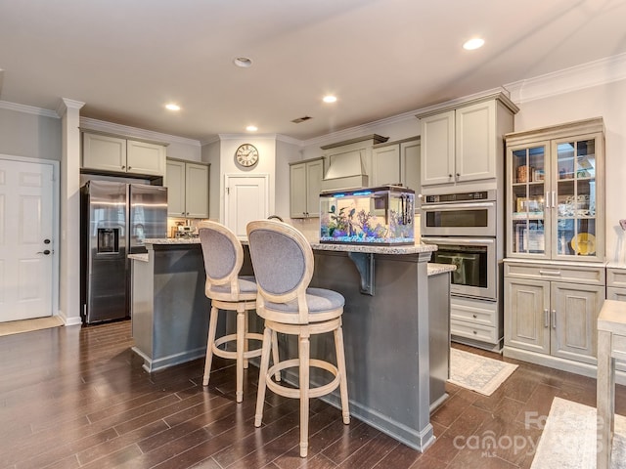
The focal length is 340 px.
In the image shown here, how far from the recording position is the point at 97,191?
414 cm

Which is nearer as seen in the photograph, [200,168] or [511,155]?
[511,155]

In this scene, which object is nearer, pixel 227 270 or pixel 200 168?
pixel 227 270

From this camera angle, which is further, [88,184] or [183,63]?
[88,184]

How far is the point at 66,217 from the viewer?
13.5 ft

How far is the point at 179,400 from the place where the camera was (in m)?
2.29

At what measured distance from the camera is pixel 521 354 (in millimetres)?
3025

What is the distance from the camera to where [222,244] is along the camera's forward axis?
229 centimetres

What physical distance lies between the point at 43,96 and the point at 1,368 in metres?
2.90

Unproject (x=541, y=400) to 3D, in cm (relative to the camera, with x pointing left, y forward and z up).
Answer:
(-155, 231, -113)

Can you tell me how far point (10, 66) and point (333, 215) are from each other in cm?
340

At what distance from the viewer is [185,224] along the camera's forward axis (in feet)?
18.4

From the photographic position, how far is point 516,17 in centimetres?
235

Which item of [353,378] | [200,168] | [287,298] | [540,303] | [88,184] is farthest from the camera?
[200,168]

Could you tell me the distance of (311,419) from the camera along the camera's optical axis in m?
2.05

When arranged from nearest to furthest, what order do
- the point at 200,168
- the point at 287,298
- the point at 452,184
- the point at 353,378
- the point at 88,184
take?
the point at 287,298, the point at 353,378, the point at 452,184, the point at 88,184, the point at 200,168

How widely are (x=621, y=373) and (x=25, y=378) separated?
4.55m

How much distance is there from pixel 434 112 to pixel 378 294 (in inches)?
96.6

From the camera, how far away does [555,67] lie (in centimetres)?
313

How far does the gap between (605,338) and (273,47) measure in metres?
2.86

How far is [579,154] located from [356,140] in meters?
2.50

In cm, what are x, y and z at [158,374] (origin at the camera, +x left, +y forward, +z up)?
(122, 269, -111)

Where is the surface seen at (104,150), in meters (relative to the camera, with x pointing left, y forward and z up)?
(2.72, 4.43, 1.09)
